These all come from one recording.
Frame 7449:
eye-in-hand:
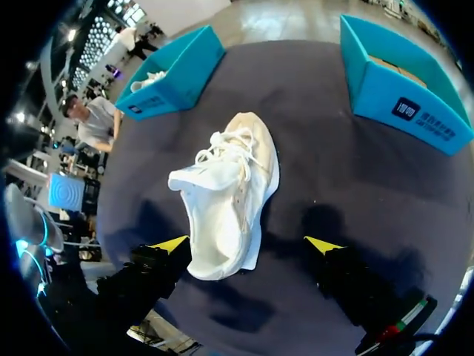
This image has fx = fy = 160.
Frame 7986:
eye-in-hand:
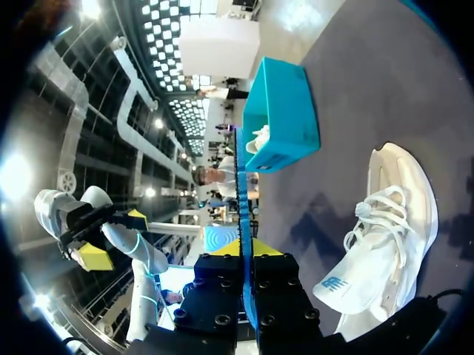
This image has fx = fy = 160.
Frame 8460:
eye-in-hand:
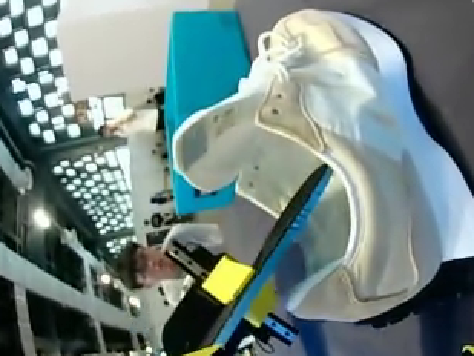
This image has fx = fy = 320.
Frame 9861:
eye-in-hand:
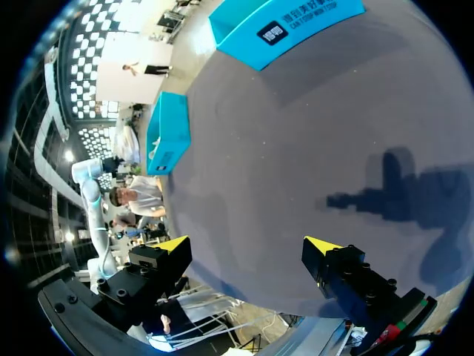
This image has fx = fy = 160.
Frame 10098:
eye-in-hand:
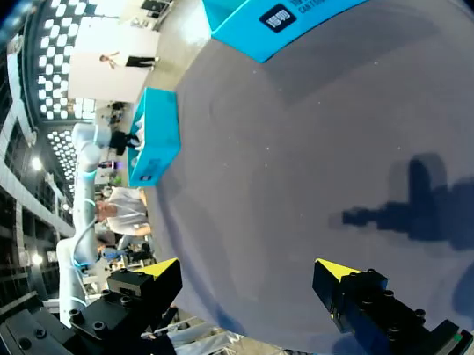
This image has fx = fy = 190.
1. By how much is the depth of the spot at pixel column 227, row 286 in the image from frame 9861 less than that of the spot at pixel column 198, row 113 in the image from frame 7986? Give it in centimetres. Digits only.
634.5
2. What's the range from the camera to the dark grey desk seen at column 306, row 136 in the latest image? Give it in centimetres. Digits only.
29.1
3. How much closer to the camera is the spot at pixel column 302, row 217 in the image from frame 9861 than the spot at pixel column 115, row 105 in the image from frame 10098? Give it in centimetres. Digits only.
595.1
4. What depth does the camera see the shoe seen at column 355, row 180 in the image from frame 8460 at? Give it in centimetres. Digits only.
14.9
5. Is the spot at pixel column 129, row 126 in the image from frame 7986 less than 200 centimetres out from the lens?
No.
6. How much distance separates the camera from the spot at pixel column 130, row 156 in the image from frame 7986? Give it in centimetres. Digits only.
467.4
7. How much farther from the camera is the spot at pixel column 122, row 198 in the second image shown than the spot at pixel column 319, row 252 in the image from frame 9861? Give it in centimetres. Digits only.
420.0
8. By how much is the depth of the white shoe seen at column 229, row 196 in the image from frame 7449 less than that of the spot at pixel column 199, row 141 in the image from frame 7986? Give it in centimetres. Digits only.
720.1
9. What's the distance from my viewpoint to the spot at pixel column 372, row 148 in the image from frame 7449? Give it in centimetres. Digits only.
22.5
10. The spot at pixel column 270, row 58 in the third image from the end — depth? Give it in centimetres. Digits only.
23.8
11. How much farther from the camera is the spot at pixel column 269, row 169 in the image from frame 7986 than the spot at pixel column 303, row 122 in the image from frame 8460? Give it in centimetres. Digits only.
44.5
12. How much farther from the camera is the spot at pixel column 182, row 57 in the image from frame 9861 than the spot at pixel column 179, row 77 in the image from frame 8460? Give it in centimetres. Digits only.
258.6
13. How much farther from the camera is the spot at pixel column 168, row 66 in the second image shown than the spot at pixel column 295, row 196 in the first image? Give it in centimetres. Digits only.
417.4
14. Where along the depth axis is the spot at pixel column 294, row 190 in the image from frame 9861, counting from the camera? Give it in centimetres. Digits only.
30.1
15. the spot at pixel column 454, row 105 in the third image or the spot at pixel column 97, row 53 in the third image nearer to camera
spot at pixel column 454, row 105 in the third image
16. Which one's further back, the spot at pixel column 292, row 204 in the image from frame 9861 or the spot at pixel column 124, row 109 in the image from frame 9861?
spot at pixel column 124, row 109 in the image from frame 9861
